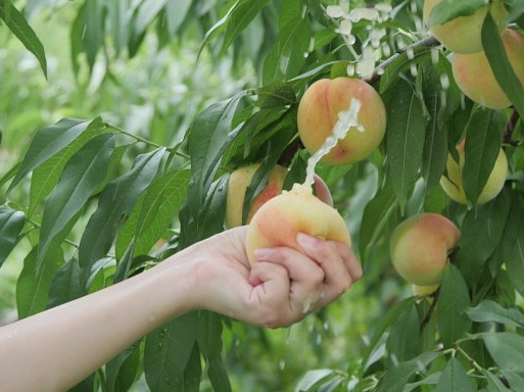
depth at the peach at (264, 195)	1.126 m.
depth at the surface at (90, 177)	1.146 m.
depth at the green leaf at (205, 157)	1.081 m.
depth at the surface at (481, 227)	1.218 m.
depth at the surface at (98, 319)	1.021 m.
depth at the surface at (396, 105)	1.113 m.
